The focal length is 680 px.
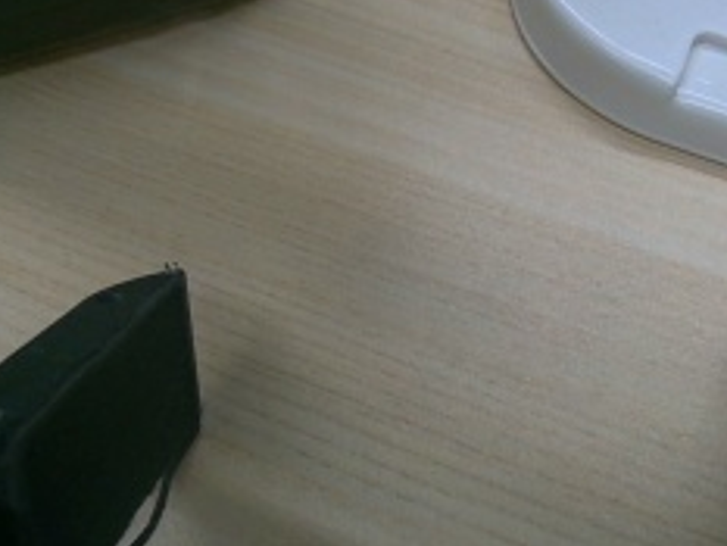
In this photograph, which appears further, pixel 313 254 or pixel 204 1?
pixel 204 1

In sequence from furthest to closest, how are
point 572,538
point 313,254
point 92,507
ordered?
point 313,254 → point 572,538 → point 92,507

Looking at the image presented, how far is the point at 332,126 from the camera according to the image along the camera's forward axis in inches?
4.94

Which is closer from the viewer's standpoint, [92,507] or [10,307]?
[92,507]

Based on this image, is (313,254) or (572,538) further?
(313,254)

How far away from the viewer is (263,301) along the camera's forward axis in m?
0.11

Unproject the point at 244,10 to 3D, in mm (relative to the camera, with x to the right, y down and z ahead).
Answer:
(-24, -54, 141)

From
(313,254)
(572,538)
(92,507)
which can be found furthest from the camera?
(313,254)

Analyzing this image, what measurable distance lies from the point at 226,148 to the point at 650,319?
3.13 inches

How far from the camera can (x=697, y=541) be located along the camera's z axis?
0.09 metres

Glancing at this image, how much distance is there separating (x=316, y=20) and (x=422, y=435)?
0.09 m

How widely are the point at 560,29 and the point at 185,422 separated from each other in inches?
3.58

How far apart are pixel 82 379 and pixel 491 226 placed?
70 millimetres

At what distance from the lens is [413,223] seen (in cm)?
11.5

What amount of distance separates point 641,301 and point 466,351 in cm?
2.9

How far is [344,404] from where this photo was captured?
103mm

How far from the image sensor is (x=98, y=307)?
0.245ft

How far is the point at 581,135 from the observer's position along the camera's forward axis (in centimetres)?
11.9

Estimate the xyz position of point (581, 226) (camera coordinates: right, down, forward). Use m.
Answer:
(0.037, -0.008, 0.111)

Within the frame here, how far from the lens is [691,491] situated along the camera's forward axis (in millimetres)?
91

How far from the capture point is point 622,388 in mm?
99

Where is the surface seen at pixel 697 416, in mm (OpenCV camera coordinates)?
(49, 21, 96)

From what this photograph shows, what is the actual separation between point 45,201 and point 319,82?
5.3cm
